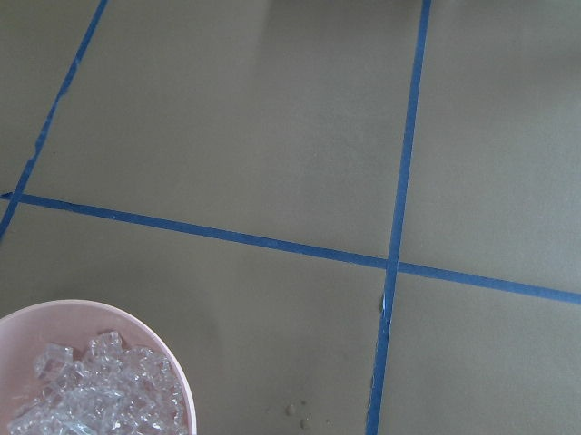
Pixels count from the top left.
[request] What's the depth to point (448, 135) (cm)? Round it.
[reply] Its depth is about 46 cm.
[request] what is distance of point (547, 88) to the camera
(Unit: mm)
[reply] About 476 mm.
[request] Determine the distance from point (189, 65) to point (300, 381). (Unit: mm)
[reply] About 375 mm.
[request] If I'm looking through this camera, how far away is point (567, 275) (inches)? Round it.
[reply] Close to 16 in.
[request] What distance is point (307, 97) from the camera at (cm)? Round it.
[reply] Around 48 cm.
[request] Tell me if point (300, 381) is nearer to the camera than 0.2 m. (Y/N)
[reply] N
